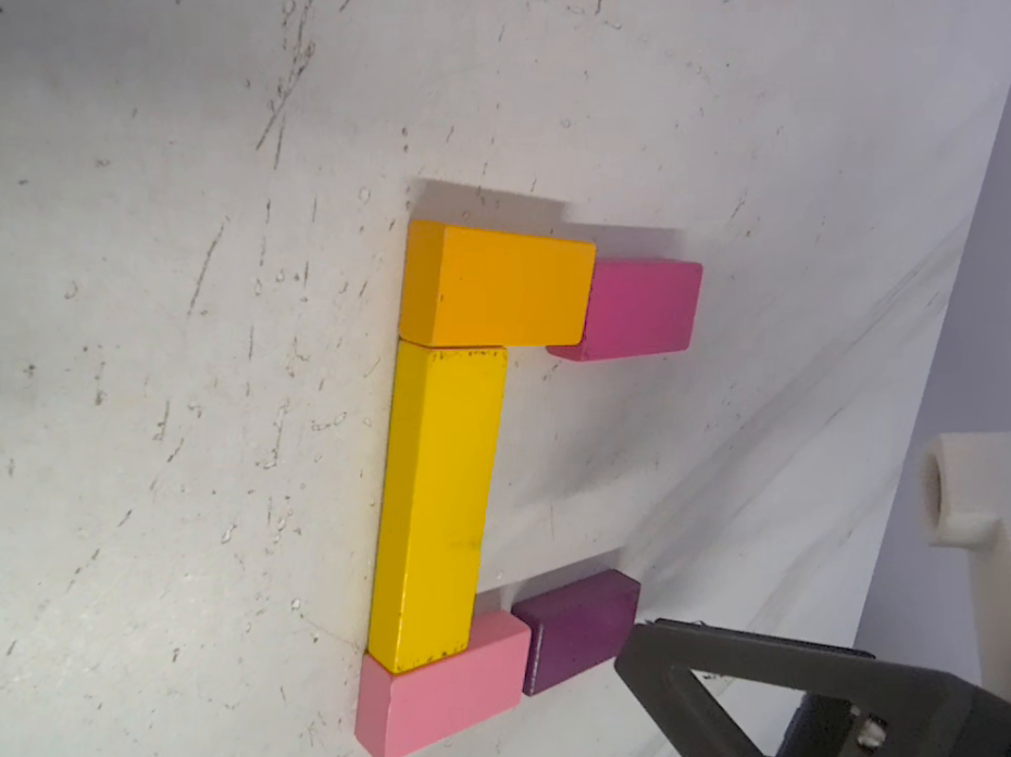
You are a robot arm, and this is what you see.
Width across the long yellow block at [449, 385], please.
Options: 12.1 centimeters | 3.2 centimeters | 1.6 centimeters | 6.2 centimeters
3.2 centimeters
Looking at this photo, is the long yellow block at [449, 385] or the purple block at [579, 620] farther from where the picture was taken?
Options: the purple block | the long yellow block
the purple block
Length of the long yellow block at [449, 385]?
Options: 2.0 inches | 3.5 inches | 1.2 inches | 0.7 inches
3.5 inches
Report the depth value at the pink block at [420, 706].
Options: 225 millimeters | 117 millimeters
225 millimeters
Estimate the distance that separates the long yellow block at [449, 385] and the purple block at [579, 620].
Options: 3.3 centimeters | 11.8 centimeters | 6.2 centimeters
11.8 centimeters
